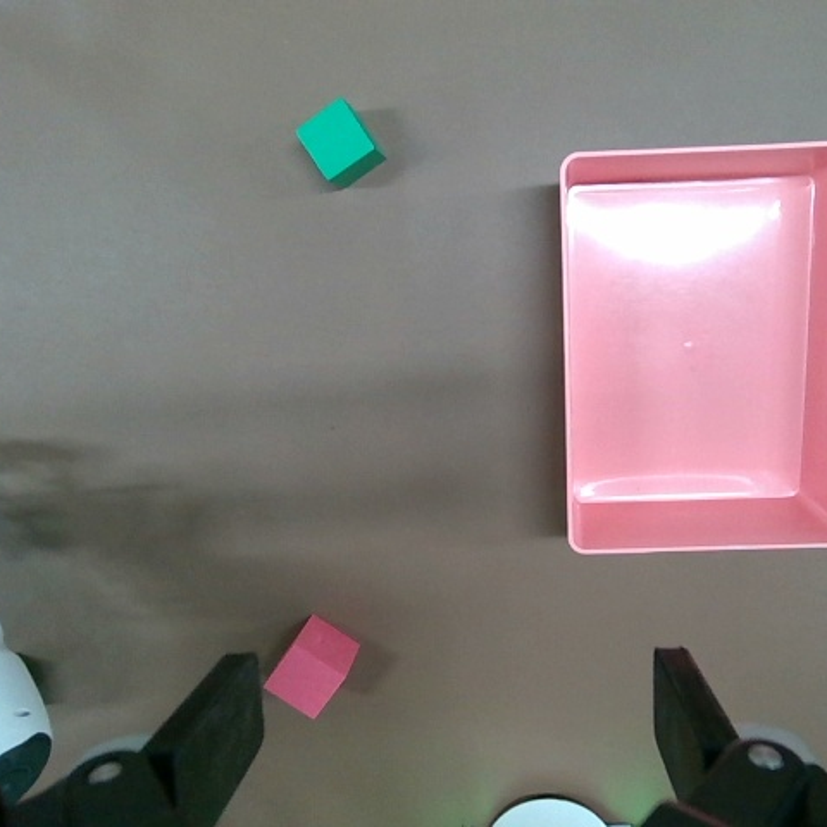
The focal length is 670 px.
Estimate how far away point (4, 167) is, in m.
0.61
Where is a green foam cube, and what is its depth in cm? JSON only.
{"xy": [335, 136], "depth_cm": 54.7}
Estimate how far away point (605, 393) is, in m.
0.63
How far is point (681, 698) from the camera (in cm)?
12.4
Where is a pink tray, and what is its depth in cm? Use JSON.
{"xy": [722, 262], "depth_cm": 60.3}
